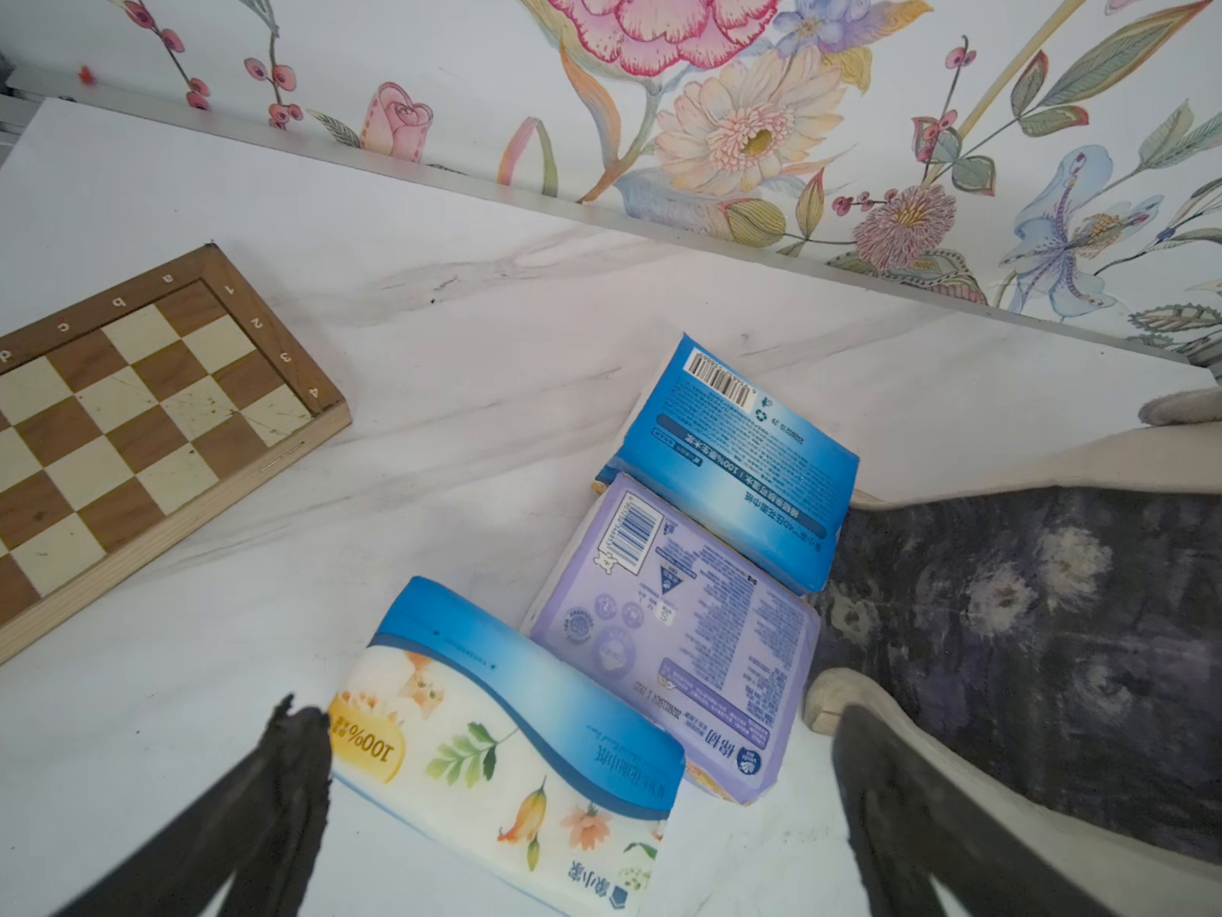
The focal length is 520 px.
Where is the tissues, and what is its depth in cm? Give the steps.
Position in the image: (509, 746)
Edges: (356, 662), (658, 850)
Apparent size = √((658 − 356)² + (850 − 662)²) = 356 px
Physical size ≈ 12.8 cm
Depth = focal length × physical size / apparent size = 520 × 12.8 / 356 = 18.7 cm
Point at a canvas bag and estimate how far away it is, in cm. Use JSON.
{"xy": [1090, 636], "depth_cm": 21.3}
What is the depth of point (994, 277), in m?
0.532
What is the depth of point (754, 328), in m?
0.424
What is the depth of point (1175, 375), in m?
0.556
